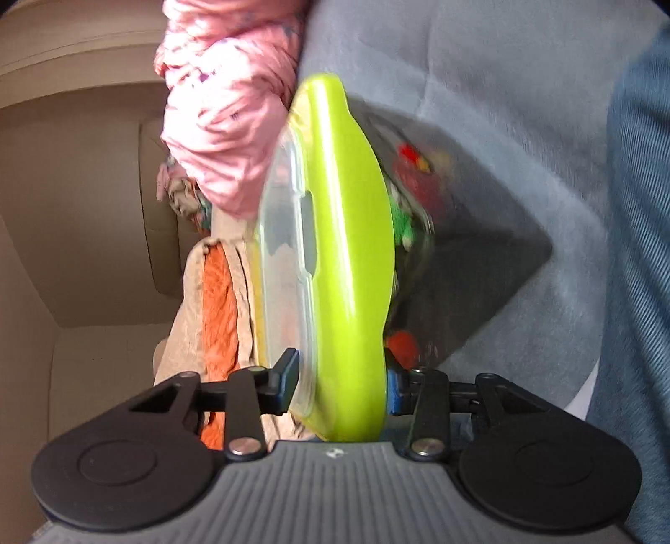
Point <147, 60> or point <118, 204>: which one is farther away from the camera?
Point <118, 204> is further away.
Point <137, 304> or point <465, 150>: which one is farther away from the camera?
Point <137, 304> is further away.
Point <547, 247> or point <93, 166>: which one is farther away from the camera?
Point <93, 166> is further away.
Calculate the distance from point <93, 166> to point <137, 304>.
Estimated: 71.8 in.
